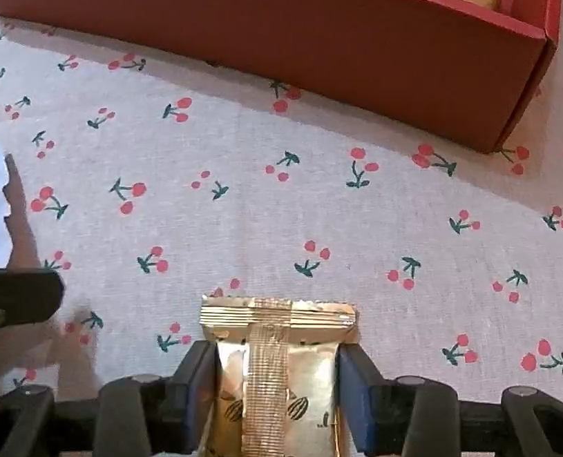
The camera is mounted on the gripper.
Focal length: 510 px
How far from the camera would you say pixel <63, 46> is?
9.2in.
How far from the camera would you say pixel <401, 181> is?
7.6in.
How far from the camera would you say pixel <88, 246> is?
7.5in.
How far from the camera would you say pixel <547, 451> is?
2.5in.
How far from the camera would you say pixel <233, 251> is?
7.3in.
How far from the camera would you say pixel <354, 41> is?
6.8in.
